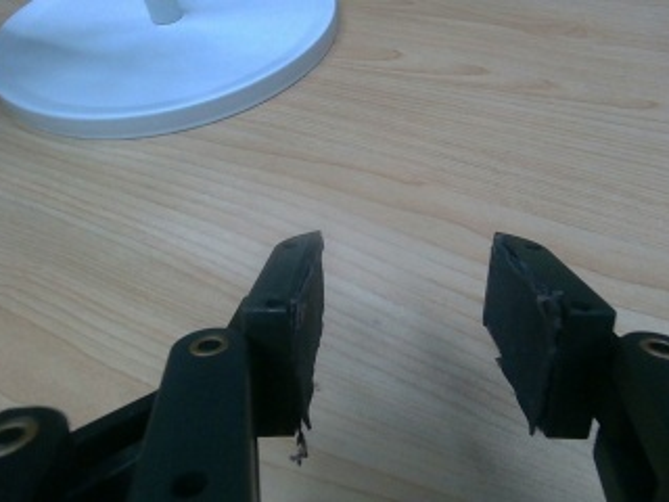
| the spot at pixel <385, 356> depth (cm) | 15 |
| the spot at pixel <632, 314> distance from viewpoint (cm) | 15 |
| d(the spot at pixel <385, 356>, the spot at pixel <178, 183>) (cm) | 12 |
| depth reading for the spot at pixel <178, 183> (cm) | 21 |
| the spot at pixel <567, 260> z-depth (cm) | 16 |
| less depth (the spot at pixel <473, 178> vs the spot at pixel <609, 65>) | spot at pixel <473, 178> |
